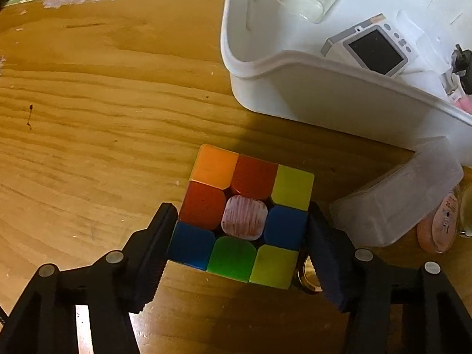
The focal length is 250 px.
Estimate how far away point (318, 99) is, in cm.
12.7
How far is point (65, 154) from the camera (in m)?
0.16
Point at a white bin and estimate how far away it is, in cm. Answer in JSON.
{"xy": [279, 75], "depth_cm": 10.9}
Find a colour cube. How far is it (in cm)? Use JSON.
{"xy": [244, 211], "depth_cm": 9.7}
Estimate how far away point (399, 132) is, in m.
0.14
